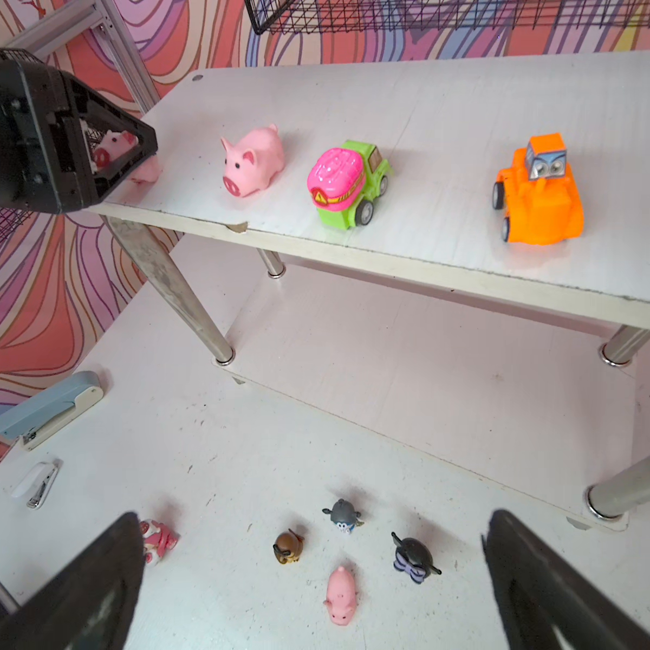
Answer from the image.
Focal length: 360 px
The pink-green car at (347, 182) — left of the gripper or not?

No.

What is the depth value of the pink-green car at (347, 182)?

Approx. 18.8 centimetres.

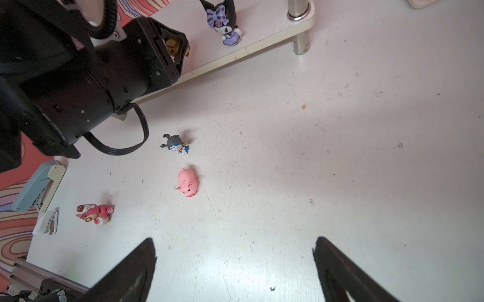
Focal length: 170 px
The pink pig at (187, 183) — left of the gripper or not?

Yes.

What is the depth value of the pink pig at (187, 183)?

Approx. 30.4 centimetres.

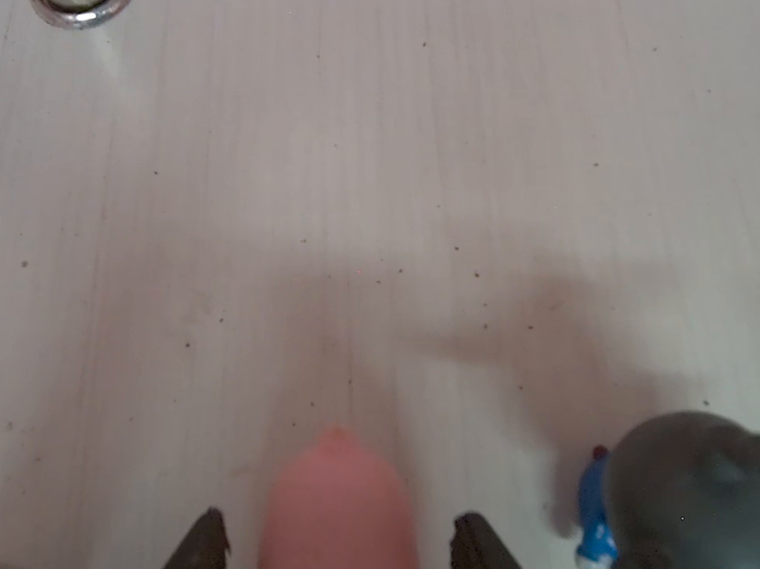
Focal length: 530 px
The grey figurine at (714, 513) — left of the gripper or not?

No.

What is the depth value of the grey figurine at (714, 513)?

Approx. 7.7 centimetres.

